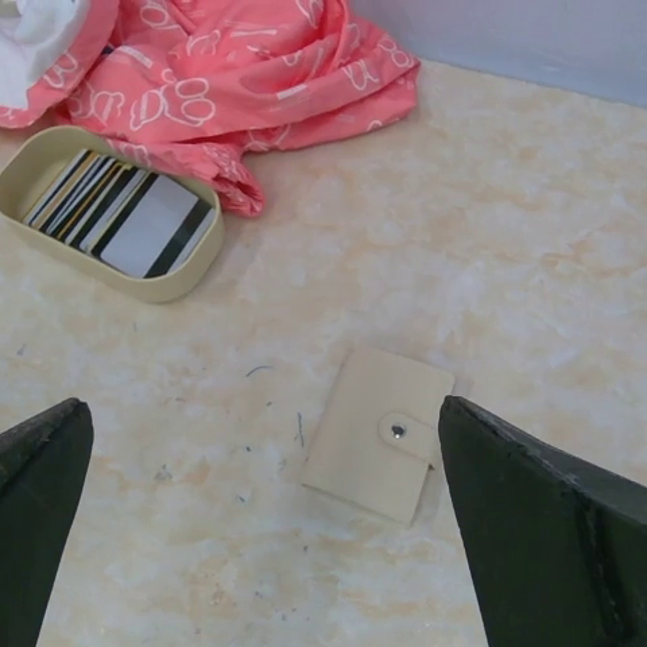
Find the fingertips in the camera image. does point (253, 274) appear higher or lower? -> Higher.
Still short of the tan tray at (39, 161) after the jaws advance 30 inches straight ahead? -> No.
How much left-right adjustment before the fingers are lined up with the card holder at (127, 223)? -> 11.4 centimeters left.
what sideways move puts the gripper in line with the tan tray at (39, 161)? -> 20.2 centimeters left.
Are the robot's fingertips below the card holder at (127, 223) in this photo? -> Yes.
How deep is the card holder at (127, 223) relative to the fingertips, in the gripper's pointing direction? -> 27.2 centimeters.
